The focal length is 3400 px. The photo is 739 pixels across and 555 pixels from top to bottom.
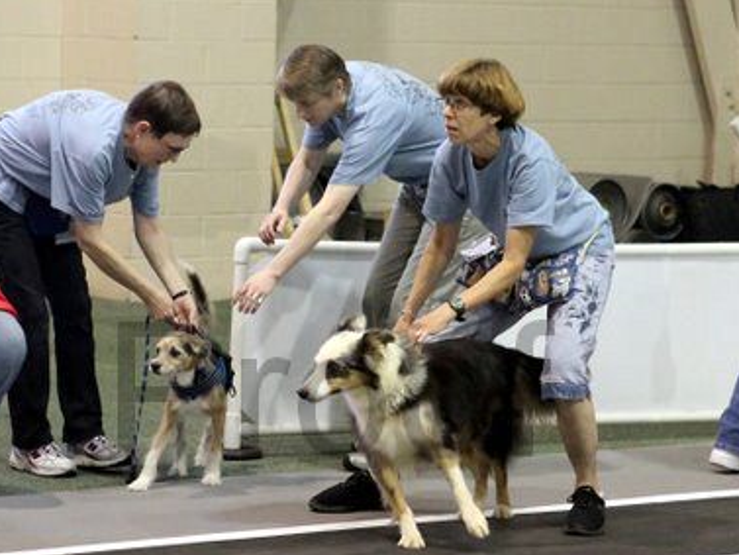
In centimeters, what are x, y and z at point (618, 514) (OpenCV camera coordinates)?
(69, 66, 949)

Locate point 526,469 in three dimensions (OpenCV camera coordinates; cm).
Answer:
(48, 59, 1052)

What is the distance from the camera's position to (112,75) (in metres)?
15.5

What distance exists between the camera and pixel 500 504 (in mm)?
9314

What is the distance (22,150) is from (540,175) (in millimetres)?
1739

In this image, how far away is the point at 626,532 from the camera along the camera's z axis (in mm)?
9123

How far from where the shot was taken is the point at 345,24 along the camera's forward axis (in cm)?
1740

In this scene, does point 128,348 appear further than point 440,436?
Yes

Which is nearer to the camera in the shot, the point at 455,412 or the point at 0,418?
the point at 455,412

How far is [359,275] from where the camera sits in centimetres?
1098

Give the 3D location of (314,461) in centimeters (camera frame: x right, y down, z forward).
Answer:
(-17, 58, 1069)

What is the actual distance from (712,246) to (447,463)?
10.6ft

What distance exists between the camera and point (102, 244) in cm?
956

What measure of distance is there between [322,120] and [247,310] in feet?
1.91

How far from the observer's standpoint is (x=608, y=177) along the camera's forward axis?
59.3 feet

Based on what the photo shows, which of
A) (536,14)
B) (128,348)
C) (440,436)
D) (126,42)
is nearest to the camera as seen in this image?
(440,436)

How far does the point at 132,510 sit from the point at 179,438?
0.83 m

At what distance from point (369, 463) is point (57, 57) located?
24.3ft

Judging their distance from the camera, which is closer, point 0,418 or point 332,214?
point 332,214

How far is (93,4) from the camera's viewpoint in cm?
1557

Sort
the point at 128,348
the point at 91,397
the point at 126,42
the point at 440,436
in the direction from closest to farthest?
the point at 440,436 < the point at 91,397 < the point at 128,348 < the point at 126,42

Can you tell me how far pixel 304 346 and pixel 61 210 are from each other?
4.47ft

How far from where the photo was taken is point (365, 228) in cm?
1676
